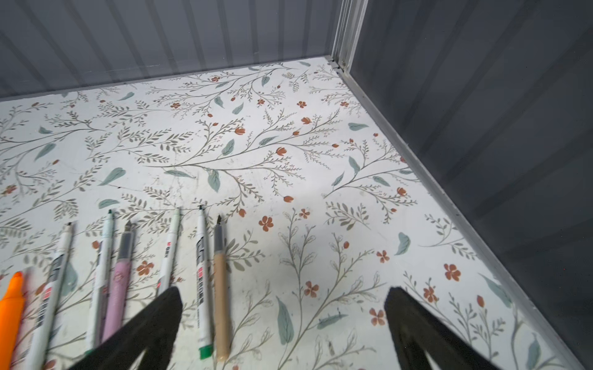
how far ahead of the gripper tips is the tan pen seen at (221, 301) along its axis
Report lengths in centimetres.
5.9
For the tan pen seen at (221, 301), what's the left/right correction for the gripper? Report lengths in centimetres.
left: 5.6
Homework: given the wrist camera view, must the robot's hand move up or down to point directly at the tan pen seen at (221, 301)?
down
